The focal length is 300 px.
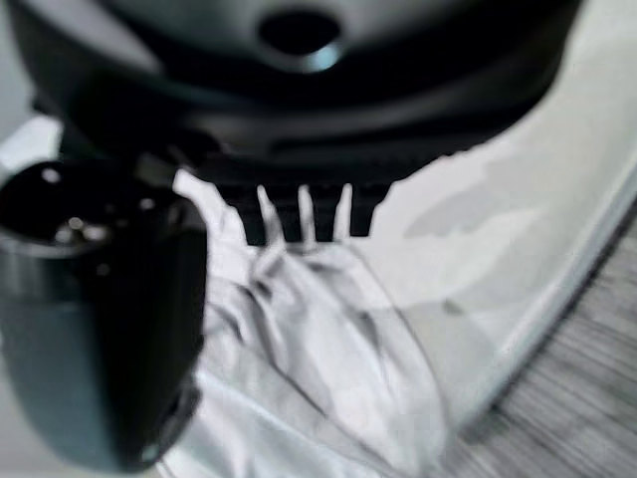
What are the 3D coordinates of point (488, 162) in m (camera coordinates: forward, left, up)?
(0.300, -0.170, 0.086)

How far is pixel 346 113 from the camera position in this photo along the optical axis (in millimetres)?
56

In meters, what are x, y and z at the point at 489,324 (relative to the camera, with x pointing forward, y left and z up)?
(0.284, -0.162, -0.071)

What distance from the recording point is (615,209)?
0.242m

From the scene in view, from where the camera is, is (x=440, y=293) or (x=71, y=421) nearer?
(x=71, y=421)

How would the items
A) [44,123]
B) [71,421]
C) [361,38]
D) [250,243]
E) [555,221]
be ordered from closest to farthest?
[361,38]
[71,421]
[250,243]
[555,221]
[44,123]

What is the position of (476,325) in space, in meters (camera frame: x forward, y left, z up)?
(0.290, -0.153, -0.073)

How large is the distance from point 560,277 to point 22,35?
342 mm

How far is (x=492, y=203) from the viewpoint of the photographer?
0.957 feet

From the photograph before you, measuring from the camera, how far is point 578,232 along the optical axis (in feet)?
0.829

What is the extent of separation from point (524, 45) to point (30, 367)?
111mm

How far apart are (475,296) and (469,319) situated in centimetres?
2.3

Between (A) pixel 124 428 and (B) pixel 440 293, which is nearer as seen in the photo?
(A) pixel 124 428

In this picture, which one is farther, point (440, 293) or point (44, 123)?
point (44, 123)

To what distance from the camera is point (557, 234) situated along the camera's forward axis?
26.1 cm

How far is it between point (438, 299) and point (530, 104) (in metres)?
0.287

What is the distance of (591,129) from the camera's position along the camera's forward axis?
0.825 feet

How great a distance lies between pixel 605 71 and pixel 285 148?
13.51 inches

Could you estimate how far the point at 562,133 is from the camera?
264mm

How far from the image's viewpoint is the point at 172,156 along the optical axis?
2.62 inches

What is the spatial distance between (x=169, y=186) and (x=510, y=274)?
30.4 centimetres

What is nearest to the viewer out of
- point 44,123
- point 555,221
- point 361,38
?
point 361,38

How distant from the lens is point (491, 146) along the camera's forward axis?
300 mm
